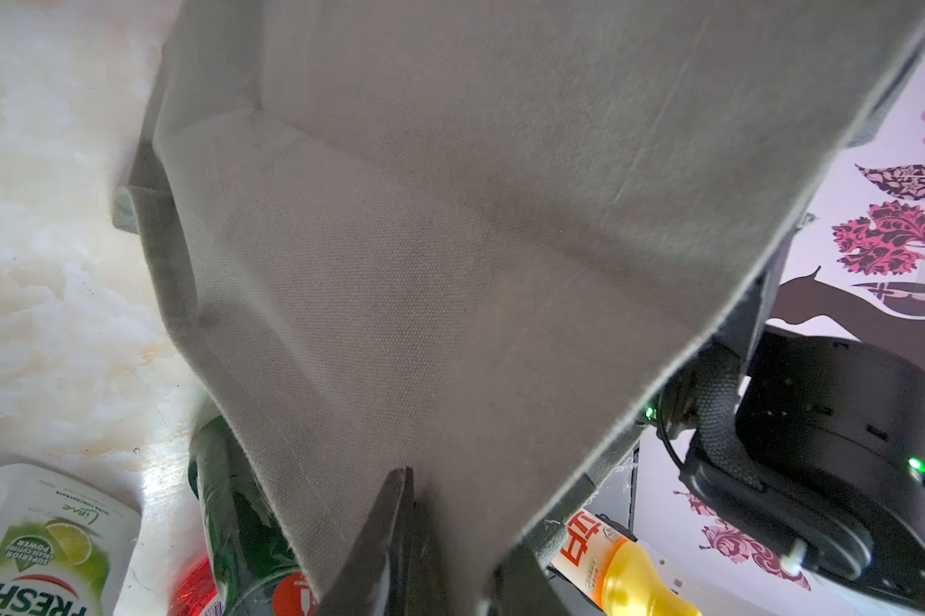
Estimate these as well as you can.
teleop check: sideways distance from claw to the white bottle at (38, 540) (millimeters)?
200 millimeters to the left.
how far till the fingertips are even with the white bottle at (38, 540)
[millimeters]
40 millimeters.
